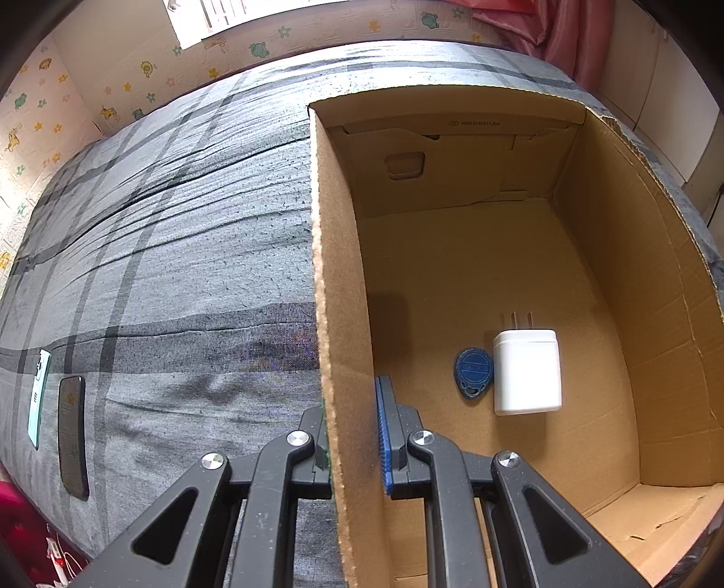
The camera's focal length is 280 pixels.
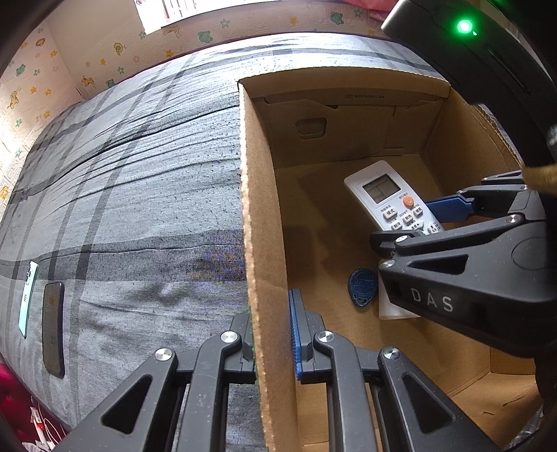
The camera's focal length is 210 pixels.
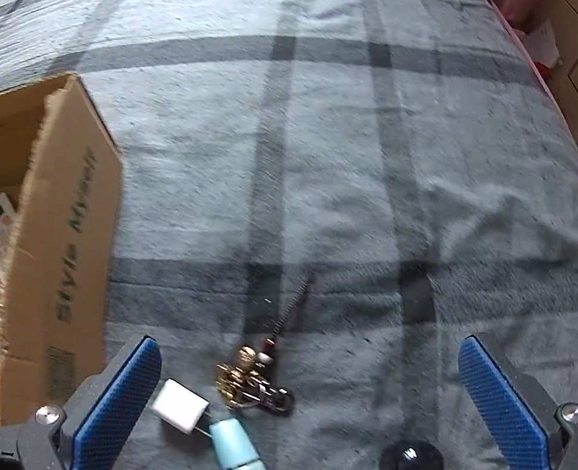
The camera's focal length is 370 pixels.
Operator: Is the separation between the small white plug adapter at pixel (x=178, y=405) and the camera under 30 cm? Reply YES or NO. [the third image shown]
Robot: YES
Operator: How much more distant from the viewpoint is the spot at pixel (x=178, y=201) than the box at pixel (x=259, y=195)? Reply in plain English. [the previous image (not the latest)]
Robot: 13.4 cm.
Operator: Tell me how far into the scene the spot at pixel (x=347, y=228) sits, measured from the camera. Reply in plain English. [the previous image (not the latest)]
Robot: Close to 19.2 cm.
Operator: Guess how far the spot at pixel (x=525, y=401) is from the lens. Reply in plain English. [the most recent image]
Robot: It's about 6.8 cm away.
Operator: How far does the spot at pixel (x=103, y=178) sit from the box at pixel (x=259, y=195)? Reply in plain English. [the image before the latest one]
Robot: About 37.5 cm, straight-line.
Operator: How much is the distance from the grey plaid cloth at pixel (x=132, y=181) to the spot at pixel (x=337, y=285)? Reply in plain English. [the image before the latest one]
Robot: I'd say 31.8 cm.
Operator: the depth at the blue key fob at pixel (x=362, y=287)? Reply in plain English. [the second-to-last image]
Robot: 16.6 cm or so.
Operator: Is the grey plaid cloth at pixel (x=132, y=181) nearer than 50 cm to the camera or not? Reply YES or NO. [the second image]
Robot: YES
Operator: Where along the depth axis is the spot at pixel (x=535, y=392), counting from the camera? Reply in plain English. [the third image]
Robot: It's 7.0 cm away.
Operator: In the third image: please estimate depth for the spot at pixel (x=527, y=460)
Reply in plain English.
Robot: The depth is 5.9 cm.
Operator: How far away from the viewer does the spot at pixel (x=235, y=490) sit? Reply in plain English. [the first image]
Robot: Depth: 6.2 cm.
